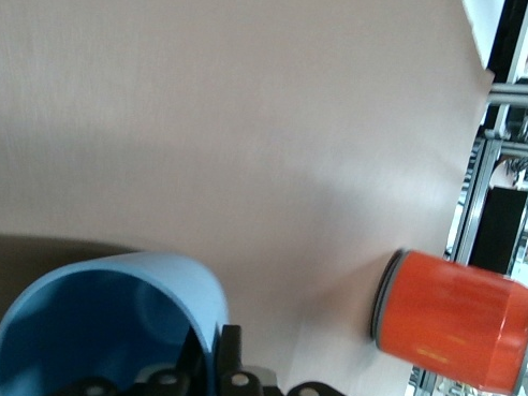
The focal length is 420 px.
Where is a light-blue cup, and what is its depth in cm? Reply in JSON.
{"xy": [112, 317], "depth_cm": 20.4}
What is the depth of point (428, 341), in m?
0.560
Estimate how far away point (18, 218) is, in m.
0.173
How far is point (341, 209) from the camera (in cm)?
43.7
